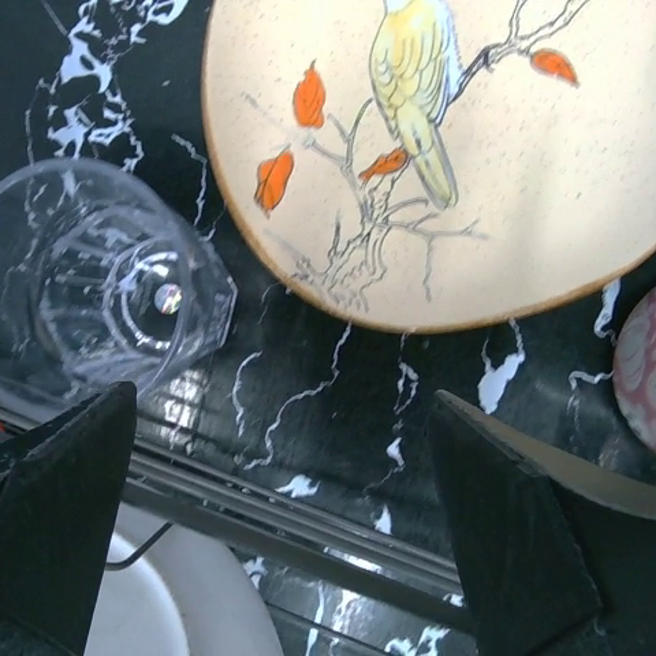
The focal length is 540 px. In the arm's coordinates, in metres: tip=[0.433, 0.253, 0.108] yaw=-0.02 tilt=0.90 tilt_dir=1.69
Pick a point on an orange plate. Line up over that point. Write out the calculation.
Orange plate: pixel (484, 178)
Spot straight below the gripper: (319, 380)
Offset right in the picture ≈ 0.071 m
Offset up in the picture ≈ 0.084 m
Picture right, in the arm's axes = (cos(yaw), sin(yaw)) = (cos(-0.02), sin(-0.02)) = (1.000, -0.020)
Picture up, in the arm's axes = (-sin(yaw), cos(yaw)) = (0.020, 1.000)
Move = offset right · picture right + offset up · picture up = 0.071 · (1.000, -0.020) + 0.084 · (0.020, 1.000) = (0.073, 0.083) m
Goal = tip + move = (0.433, 0.253) + (0.073, 0.083) = (0.506, 0.336) m
Distance to move = √(0.073² + 0.083²) = 0.111 m
Lined up to begin with (within 0.02 m)? 0.111 ≥ 0.02, so no
